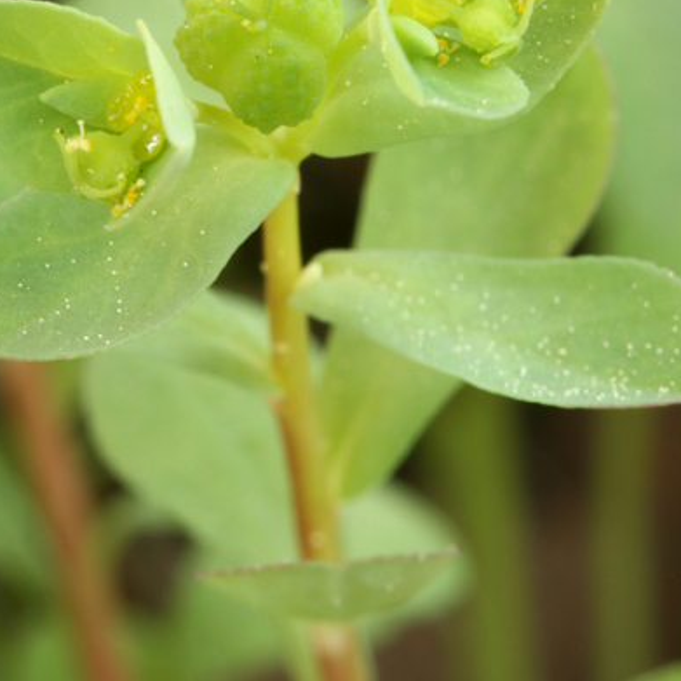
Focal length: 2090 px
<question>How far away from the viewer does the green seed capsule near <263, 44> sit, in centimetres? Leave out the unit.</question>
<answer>4.2</answer>
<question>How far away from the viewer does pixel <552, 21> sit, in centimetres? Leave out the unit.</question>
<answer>4.4</answer>
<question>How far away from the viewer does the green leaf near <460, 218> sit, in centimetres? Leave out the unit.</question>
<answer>5.3</answer>
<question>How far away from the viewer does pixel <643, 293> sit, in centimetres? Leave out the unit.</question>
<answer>4.5</answer>
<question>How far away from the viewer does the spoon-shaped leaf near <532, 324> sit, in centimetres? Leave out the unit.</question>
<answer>4.5</answer>
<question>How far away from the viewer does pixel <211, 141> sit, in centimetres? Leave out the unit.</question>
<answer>4.4</answer>
